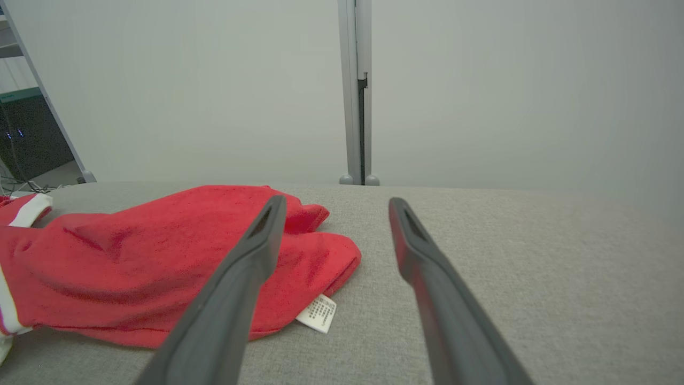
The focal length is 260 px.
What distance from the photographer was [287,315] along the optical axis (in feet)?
0.640

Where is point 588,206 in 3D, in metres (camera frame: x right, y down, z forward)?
(0.321, 0.022, 0.329)

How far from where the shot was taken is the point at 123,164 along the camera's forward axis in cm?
86.5

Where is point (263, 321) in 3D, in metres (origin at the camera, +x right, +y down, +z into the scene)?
(-0.058, 0.098, 0.192)

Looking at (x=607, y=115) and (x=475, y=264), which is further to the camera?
(x=607, y=115)

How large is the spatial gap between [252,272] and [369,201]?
295 millimetres

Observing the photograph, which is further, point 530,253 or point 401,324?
point 530,253

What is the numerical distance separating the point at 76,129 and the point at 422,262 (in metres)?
1.204

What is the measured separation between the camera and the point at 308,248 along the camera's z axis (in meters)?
0.229

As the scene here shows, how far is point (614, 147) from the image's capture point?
0.542 m

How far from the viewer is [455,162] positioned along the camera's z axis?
63.8 centimetres

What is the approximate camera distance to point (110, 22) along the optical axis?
2.093 feet

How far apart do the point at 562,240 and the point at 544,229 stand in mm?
21

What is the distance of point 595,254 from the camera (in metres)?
0.248

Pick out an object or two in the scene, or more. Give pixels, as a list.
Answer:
- garment [161,267]

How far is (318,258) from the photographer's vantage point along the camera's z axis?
228 millimetres

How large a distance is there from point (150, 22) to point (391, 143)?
0.667 metres

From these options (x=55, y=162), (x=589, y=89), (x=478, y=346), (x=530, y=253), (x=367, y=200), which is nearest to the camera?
(x=478, y=346)
